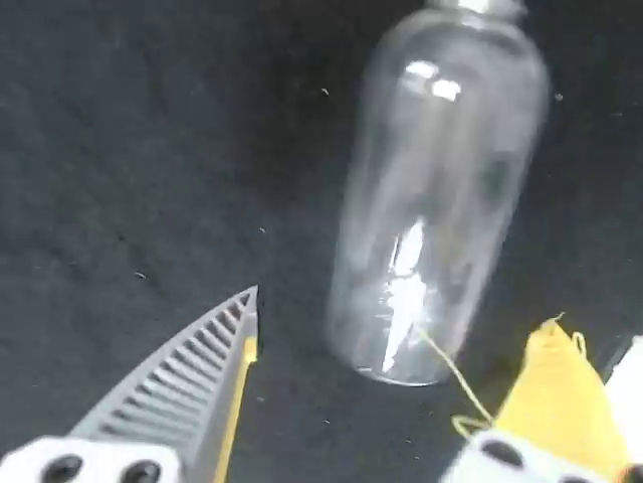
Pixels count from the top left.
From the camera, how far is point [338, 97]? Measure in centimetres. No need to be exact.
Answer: 14 cm.
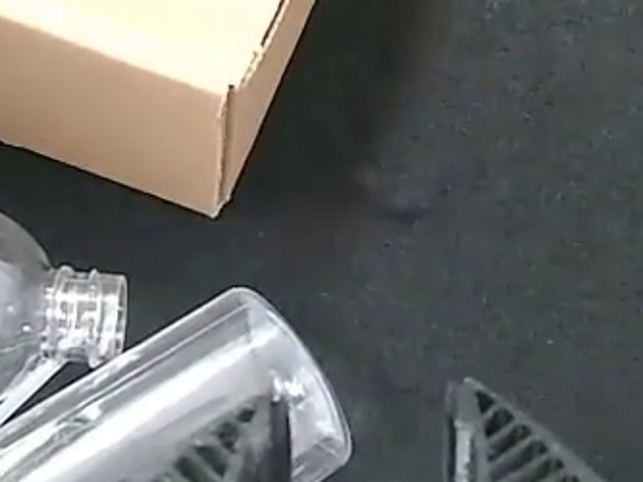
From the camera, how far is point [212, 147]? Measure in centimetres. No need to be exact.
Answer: 18 cm.
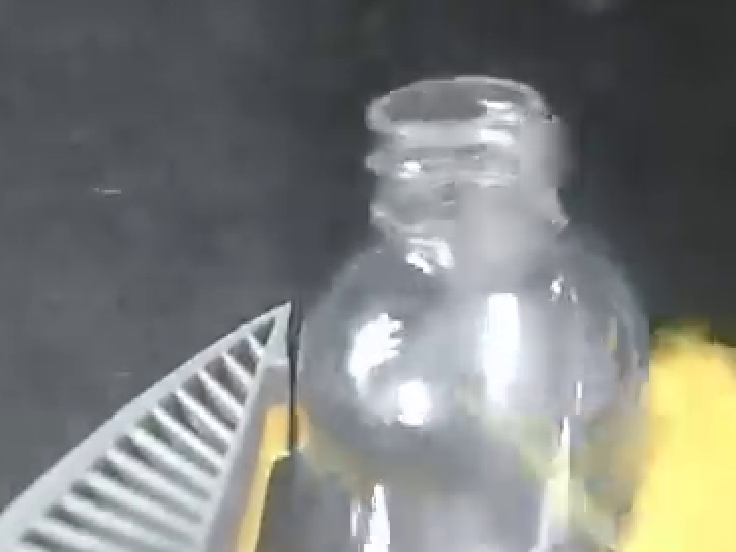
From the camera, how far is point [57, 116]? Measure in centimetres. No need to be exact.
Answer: 14 cm.
